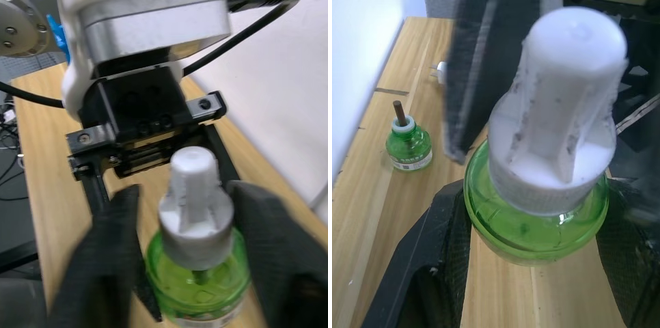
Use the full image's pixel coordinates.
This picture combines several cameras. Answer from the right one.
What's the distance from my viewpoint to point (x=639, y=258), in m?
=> 0.062 m.
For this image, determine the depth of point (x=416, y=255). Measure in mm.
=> 62 mm.
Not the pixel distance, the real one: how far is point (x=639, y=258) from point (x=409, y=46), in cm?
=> 48.5 cm.
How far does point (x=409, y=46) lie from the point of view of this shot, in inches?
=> 17.9 in.
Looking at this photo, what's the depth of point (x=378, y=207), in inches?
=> 10.7 in.
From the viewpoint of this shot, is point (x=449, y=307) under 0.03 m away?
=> No.
